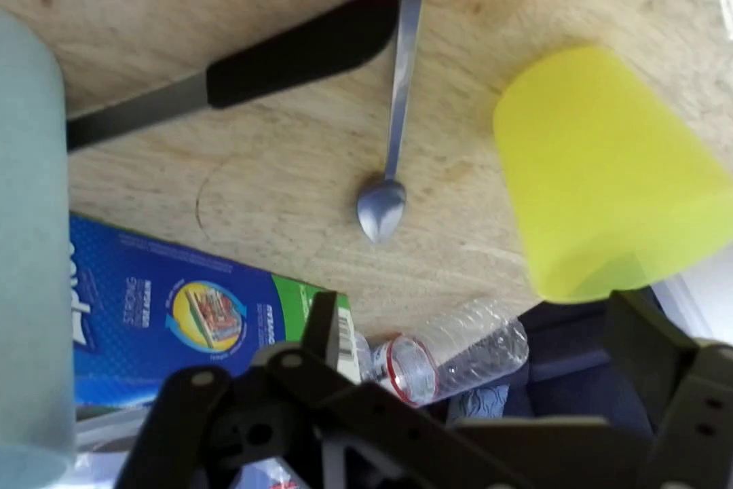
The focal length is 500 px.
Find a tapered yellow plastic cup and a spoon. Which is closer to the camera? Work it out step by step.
Tapered yellow plastic cup: at (599, 176), depth ≈ 15.7 cm
Spoon: at (399, 116), depth ≈ 20.8 cm
Depths: 15.7 < 20.8
Answer: tapered yellow plastic cup
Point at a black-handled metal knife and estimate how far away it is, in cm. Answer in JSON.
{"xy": [239, 82], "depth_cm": 16.5}
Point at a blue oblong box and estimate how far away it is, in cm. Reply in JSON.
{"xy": [172, 319], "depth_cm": 24.0}
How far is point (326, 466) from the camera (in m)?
0.10
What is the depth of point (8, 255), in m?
0.11
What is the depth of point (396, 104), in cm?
20.2
